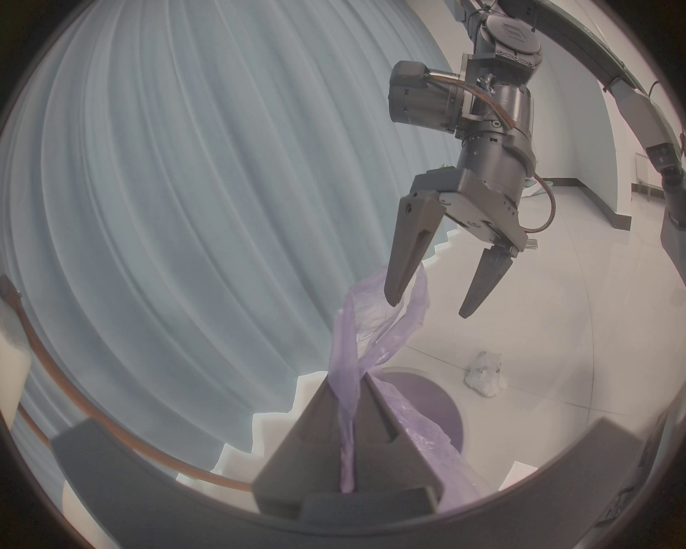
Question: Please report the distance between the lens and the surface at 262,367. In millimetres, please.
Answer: The surface at 262,367 is at a depth of 463mm.

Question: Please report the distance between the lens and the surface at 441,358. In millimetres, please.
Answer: The surface at 441,358 lies at roughly 496mm from the camera.

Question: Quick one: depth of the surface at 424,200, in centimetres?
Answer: From the viewpoint of this photo, the surface at 424,200 is 10.1cm away.

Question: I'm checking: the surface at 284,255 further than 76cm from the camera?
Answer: No.

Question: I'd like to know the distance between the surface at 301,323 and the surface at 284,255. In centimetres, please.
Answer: The surface at 301,323 and the surface at 284,255 sit about 19.6cm from each other.

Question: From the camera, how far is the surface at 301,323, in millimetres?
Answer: The surface at 301,323 sits 475mm from the camera.

